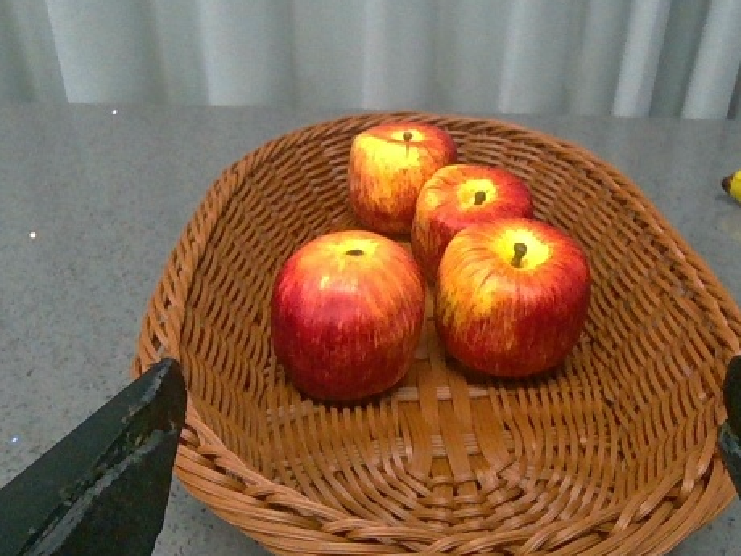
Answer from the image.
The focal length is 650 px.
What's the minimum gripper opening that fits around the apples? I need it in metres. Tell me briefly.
Roughly 0.067 m.
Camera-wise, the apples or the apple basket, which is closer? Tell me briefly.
Closer: the apple basket
